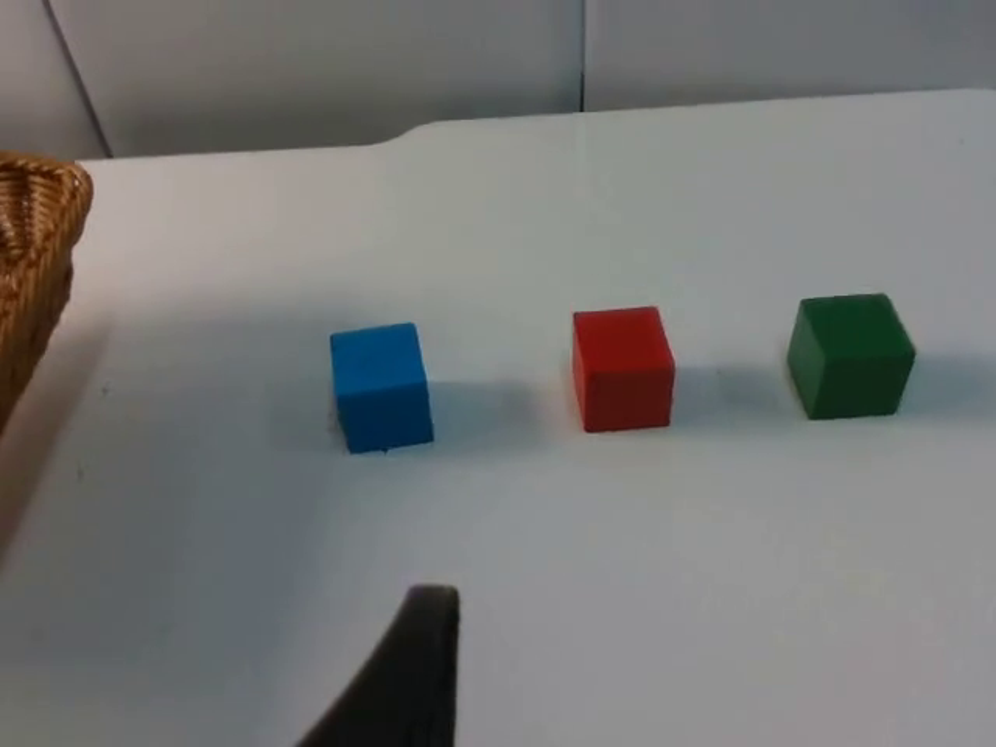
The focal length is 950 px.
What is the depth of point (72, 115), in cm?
82.4
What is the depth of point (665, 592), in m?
0.469
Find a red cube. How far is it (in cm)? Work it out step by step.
Location: (624, 369)
Opposite edges: (619, 310), (628, 429)
Span in pixels = sqrt((628 - 619)^2 + (429 - 310)^2) = 119 px
True span: about 6.8 cm
Distance from the camera = focal length * true span / span in pixels = 950 * 6.8 / 119 = 54.3 cm
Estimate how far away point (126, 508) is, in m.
0.518
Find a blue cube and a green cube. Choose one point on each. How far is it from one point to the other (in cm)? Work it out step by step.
Blue cube: pixel (380, 388), depth: about 50.4 cm
Green cube: pixel (848, 357), depth: about 50.0 cm
Gap in the image plane: about 24.7 cm
Depth gap = 50.4 - 50.0 = 0.4 cm
Distance = sqrt(gap in the image plane^2 + depth gap^2) = sqrt(24.7^2 + 0.4^2) = 24.7 cm
